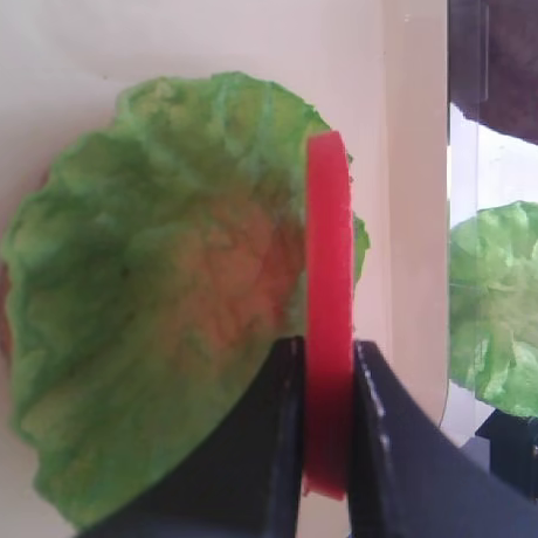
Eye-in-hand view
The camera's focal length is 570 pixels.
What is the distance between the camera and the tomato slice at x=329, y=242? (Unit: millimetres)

around 103 millimetres

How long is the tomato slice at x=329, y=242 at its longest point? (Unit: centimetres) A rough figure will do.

around 7 centimetres

